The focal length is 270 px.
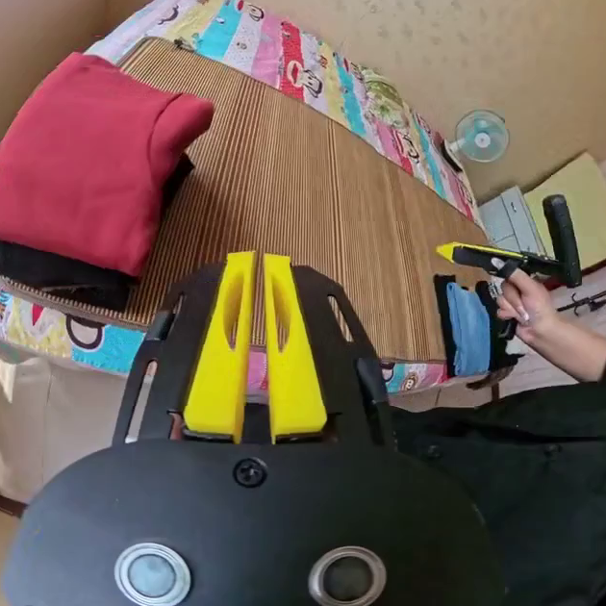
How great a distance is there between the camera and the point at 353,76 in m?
1.141

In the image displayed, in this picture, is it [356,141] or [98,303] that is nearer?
[98,303]

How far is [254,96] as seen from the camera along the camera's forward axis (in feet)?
2.186

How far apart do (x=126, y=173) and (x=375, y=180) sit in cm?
88.3

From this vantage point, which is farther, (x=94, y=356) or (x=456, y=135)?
(x=456, y=135)

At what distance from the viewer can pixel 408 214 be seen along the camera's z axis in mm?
1000

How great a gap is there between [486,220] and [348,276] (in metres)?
2.479

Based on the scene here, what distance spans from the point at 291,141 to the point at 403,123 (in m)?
0.944

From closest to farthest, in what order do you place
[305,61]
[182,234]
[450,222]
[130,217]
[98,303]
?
[130,217] < [98,303] < [182,234] < [305,61] < [450,222]

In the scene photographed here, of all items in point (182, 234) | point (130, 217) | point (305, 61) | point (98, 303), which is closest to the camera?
point (130, 217)

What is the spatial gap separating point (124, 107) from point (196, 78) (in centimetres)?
49.8

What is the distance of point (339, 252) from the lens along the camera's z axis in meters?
0.703

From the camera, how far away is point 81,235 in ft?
0.740

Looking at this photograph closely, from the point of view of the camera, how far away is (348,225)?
75.4 cm

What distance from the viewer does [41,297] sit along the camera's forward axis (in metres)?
0.289

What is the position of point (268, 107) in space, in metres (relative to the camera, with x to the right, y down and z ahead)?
(-0.089, -0.600, 0.689)

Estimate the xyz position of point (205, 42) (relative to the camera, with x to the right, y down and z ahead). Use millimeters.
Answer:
(-307, -887, 604)

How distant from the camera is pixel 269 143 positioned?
2.144ft

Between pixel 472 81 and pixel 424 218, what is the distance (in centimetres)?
125.1

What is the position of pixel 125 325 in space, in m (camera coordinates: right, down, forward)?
(-0.285, 0.045, 0.380)

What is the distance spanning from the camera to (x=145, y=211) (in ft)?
0.826

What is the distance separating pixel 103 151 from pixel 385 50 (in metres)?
1.726

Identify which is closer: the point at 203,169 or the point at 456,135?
the point at 203,169
